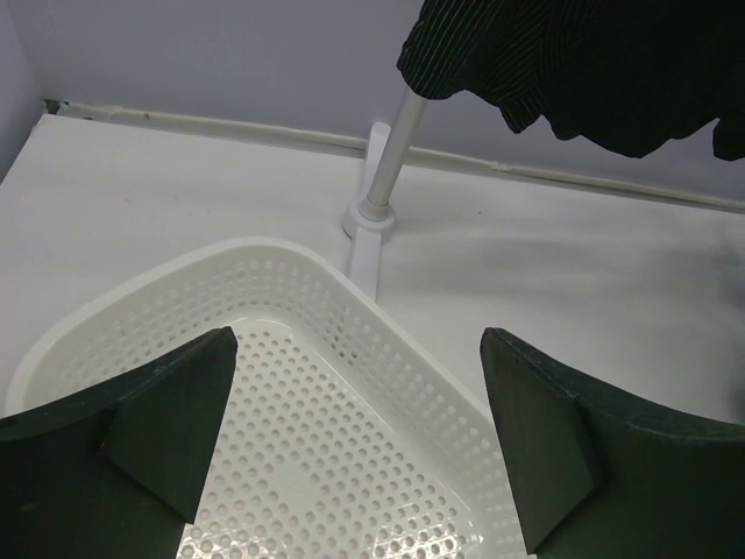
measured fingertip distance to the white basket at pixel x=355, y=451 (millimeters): 256
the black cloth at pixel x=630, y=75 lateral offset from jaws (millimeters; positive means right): 172
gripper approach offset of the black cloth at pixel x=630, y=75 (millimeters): 208
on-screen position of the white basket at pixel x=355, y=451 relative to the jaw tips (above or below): below
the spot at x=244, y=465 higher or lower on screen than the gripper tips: lower
